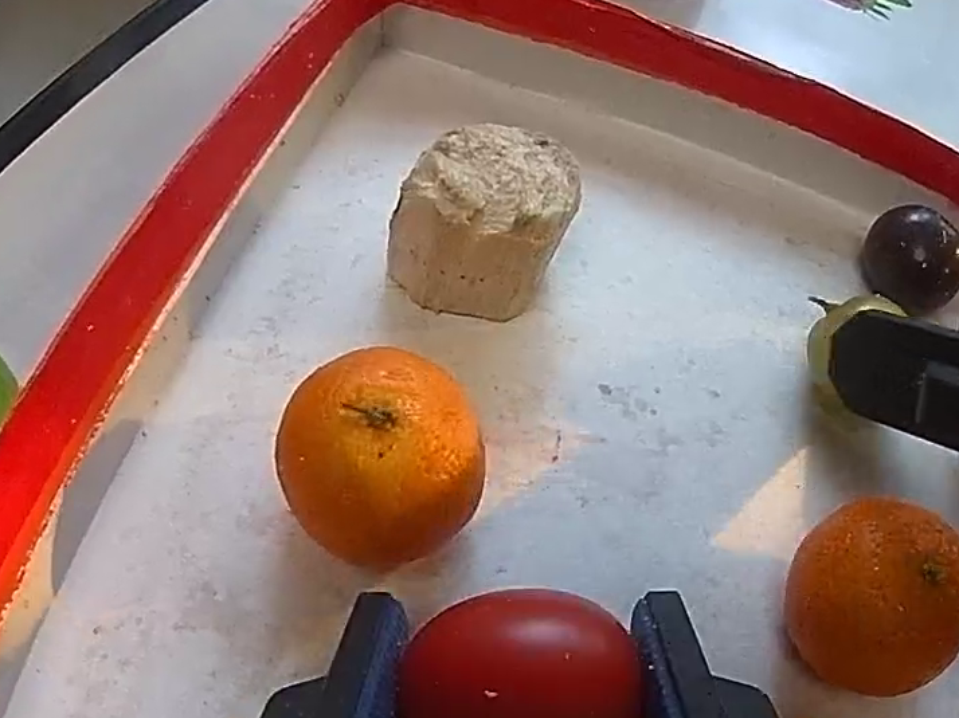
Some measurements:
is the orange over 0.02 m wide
Yes

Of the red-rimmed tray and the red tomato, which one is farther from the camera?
red-rimmed tray

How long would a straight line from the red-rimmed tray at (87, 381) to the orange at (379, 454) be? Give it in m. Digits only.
0.054

